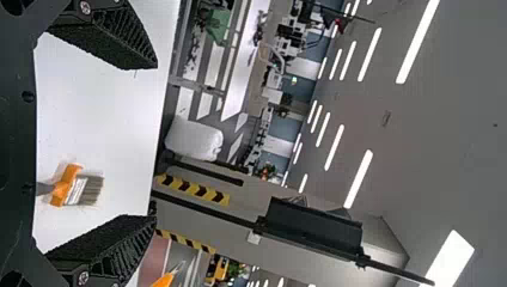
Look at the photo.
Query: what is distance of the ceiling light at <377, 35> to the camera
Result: 6.010 metres.
